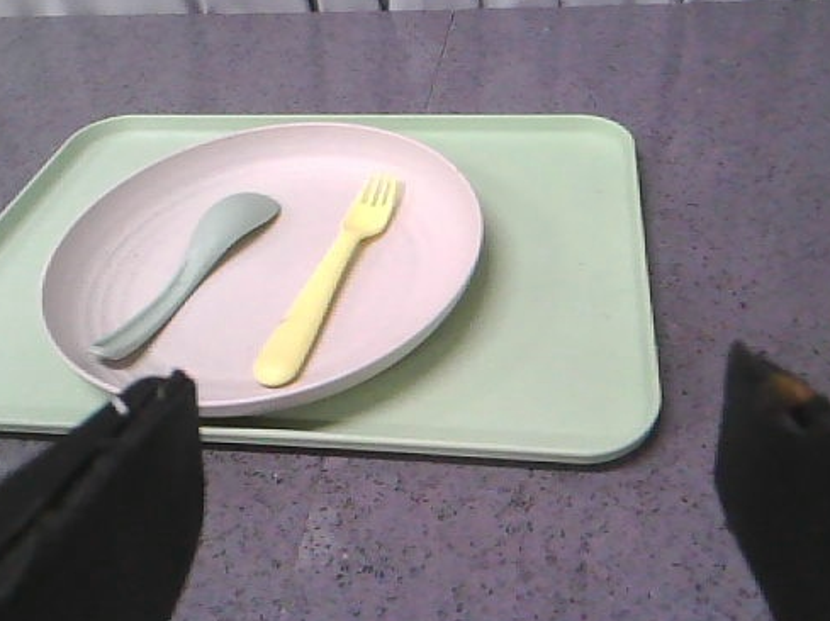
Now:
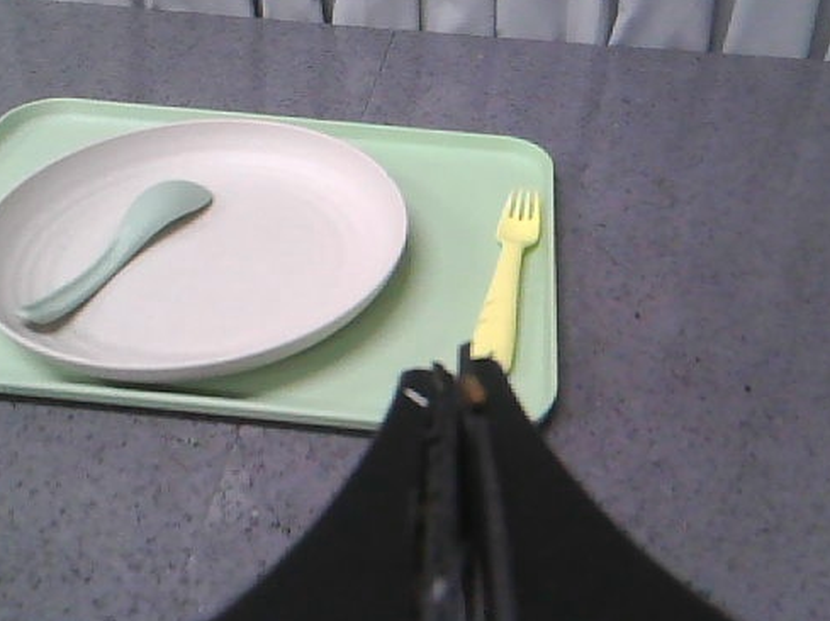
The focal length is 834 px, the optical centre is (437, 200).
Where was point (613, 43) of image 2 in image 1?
[689, 0]
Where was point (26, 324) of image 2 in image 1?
[100, 361]
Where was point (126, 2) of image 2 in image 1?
[182, 9]
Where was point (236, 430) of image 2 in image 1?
[320, 462]
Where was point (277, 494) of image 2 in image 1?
[367, 533]
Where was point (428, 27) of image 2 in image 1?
[489, 4]
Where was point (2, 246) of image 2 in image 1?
[75, 277]
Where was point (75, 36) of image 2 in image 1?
[135, 49]
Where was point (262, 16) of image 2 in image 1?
[317, 10]
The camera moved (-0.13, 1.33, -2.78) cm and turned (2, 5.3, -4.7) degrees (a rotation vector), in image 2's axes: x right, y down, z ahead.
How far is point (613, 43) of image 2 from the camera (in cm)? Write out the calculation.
Same point in image 1: (689, 0)
Lens distortion: small
Without the rotation = (689, 0) rotated by (-2, -5.3, 4.7) degrees = (619, 52)
Disparity in y = 52 − 43 = 9 px, too small to triangulate
Estimated depth ≈ 76.0 cm
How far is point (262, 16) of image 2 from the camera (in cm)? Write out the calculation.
Same point in image 1: (317, 10)
Lens distortion: small
Without the rotation = (317, 10) rotated by (-2, -5.3, 4.7) degrees = (253, 25)
Disparity in x = 253 − 262 = -9 px, too small to triangulate
Estimated depth ≈ 78.9 cm
